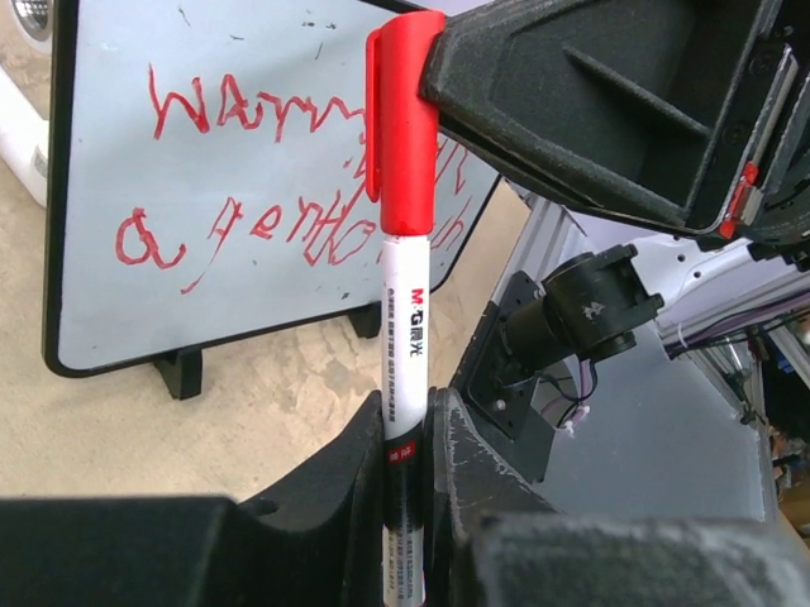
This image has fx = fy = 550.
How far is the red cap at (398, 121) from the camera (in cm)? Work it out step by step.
Actual span ≈ 1.4 cm
Opposite edges: (366, 120), (436, 124)
Span in the image = sqrt((436 - 366)^2 + (124 - 120)^2) = 70 px
Distance from the camera = focal length * actual span / span in the image = 550 * 1.4 / 70 = 11.0 cm
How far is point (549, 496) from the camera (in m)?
0.491
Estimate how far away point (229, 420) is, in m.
0.333
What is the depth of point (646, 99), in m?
0.128
